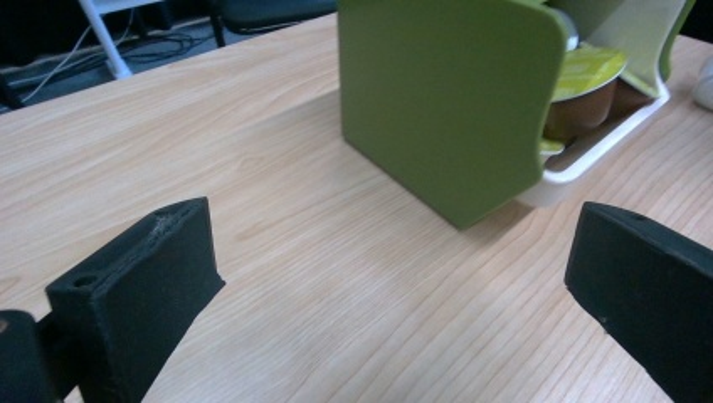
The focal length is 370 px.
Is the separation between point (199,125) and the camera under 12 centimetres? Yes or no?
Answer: No.
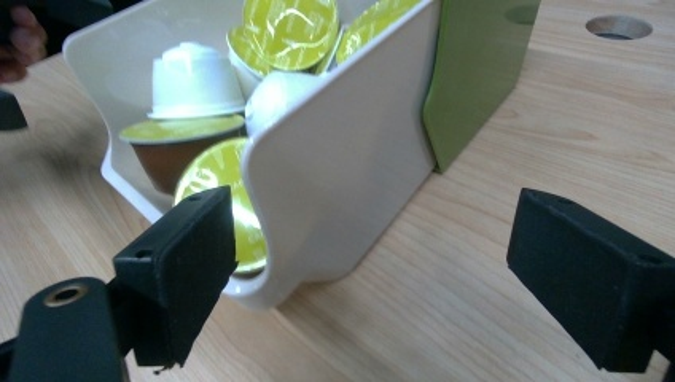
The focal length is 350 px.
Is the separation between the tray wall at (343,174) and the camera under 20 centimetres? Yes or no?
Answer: Yes.
